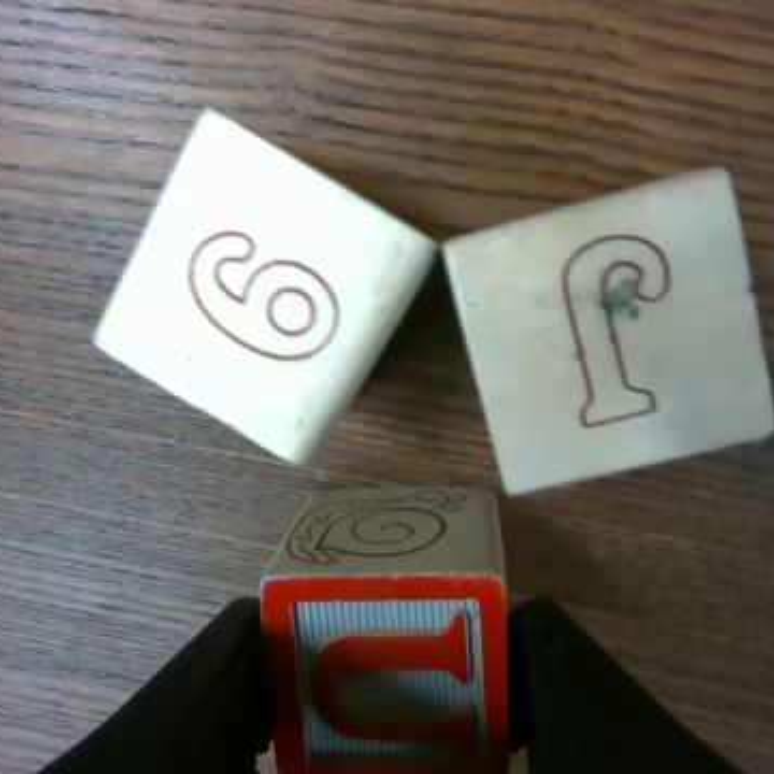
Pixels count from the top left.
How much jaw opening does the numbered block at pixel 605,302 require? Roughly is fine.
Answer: 3 centimeters
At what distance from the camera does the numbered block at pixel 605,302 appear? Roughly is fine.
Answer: 7 centimeters
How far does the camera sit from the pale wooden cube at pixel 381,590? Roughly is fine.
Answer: 8 centimeters
